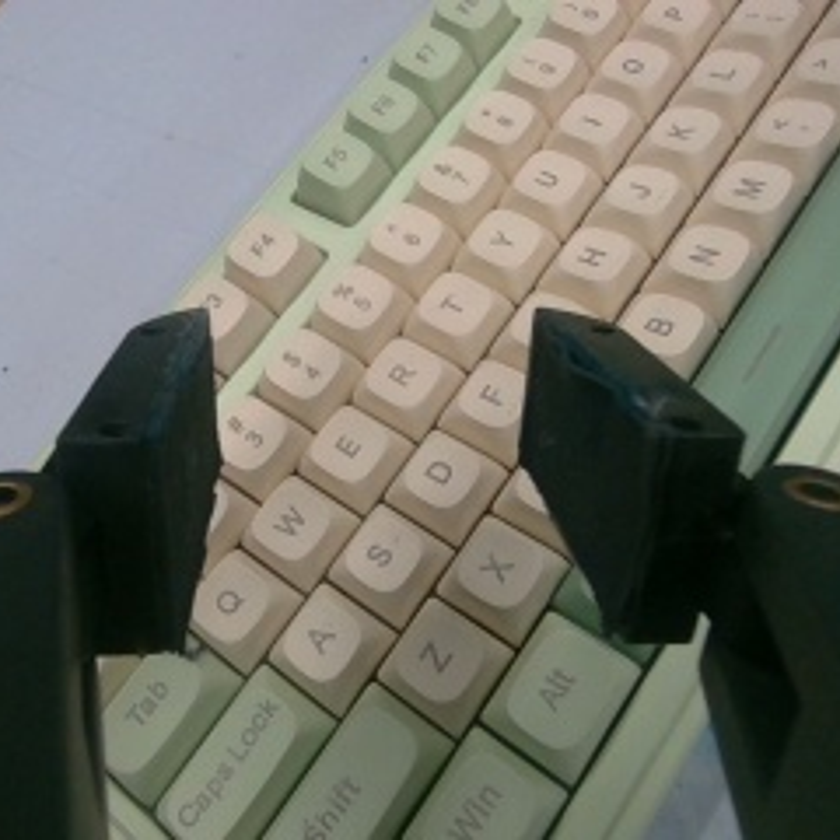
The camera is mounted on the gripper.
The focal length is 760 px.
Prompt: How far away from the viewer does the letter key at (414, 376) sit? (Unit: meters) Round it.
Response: 0.15

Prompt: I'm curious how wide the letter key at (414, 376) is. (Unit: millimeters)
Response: 17

